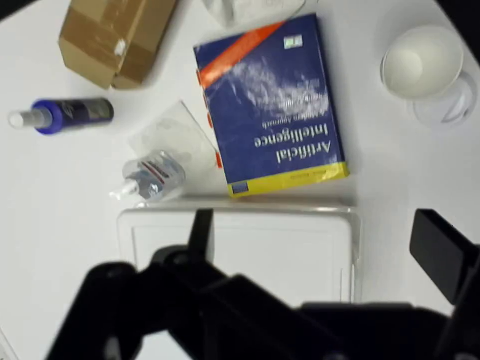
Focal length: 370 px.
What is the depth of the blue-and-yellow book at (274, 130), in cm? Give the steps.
Real size ≈ 23.3 cm
Edge pixels: (254, 30), (286, 187)
Apparent size = √((286 − 254)² + (187 − 30)²) = 160 px
Distance from the camera = focal length × real size ÷ apparent size = 370 × 23.3 ÷ 160 = 53.9 cm
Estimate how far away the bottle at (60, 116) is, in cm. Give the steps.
Real size ≈ 4.4 cm
Edge pixels: (60, 99), (61, 130)
Apparent size = √((61 − 60)² + (130 − 99)²) = 31 px
Distance from the camera = focal length × real size ÷ apparent size = 370 × 4.4 ÷ 31 = 52.5 cm
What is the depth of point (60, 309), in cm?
73.5
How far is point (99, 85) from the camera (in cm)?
57.6
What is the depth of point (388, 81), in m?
0.511
